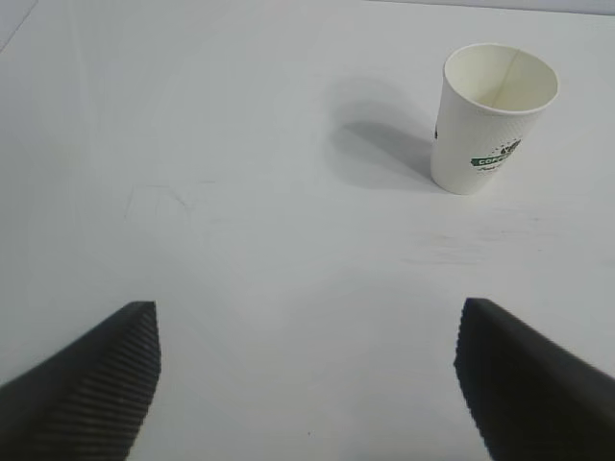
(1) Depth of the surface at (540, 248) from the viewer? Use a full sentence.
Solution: The estimated depth of the surface at (540, 248) from the camera is 0.423 m.
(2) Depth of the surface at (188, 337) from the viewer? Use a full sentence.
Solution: The estimated depth of the surface at (188, 337) from the camera is 0.360 m.
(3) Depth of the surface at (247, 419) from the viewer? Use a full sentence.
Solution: The estimated depth of the surface at (247, 419) from the camera is 0.328 m.
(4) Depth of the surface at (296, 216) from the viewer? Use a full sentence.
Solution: The estimated depth of the surface at (296, 216) from the camera is 0.432 m.
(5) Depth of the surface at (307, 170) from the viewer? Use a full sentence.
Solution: The estimated depth of the surface at (307, 170) from the camera is 0.467 m.
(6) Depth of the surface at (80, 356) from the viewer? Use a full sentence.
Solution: The estimated depth of the surface at (80, 356) from the camera is 0.091 m.
